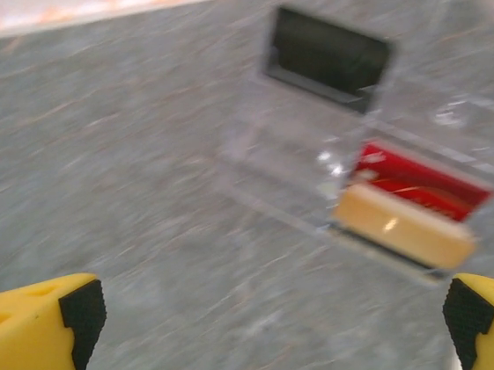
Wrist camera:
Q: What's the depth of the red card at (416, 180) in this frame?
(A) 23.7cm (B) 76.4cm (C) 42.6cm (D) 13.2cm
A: A
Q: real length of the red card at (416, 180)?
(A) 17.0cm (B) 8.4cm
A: B
